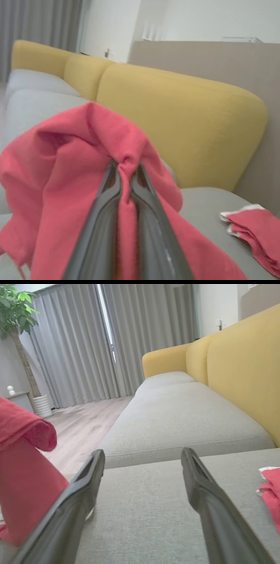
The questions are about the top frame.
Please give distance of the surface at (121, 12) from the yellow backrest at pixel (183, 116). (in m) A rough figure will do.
around 1.63 meters
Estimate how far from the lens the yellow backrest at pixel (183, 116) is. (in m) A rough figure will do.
around 0.77 meters
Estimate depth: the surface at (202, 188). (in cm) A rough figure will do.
around 62 centimeters
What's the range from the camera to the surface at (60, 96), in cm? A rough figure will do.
around 121 centimeters
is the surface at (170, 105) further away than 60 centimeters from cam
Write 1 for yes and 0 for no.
1
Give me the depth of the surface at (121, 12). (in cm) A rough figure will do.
around 188 centimeters
